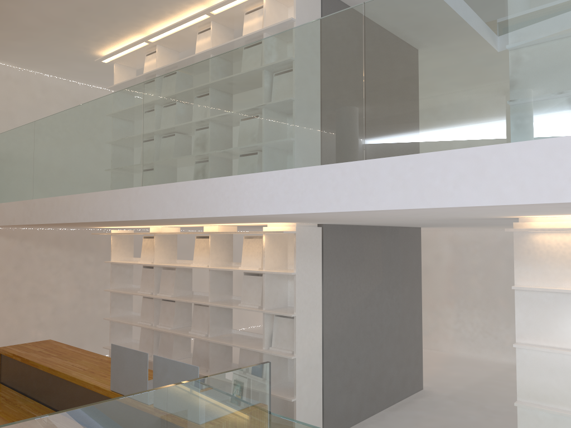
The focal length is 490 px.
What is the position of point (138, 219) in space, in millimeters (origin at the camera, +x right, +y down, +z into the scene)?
(-983, 39, 3295)

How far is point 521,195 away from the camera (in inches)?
68.3

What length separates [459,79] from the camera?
6.59 feet

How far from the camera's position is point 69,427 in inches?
75.0

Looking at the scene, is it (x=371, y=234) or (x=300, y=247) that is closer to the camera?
(x=300, y=247)

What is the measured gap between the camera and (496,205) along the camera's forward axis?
1.79 metres

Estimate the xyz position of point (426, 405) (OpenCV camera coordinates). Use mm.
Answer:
(1429, 1949, 5018)

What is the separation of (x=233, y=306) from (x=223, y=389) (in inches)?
76.9

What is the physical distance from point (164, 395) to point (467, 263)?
593cm

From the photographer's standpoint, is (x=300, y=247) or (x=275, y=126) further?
(x=300, y=247)

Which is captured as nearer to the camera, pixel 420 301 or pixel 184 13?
pixel 184 13

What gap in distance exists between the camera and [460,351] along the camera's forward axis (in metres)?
7.22

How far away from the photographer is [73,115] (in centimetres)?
418

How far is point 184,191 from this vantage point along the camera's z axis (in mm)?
2982

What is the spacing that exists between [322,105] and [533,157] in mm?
1067

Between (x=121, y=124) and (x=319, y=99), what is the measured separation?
185 cm

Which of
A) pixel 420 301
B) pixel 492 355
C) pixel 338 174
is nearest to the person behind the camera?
pixel 338 174

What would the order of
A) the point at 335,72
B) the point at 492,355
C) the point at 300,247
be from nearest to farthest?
the point at 335,72
the point at 300,247
the point at 492,355

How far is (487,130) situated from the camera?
1.93 metres

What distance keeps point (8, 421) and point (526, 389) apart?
3.73 meters

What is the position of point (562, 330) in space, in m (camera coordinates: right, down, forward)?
(1.52, 0.64, 2.70)

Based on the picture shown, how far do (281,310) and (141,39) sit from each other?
128 inches

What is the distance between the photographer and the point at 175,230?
5371mm
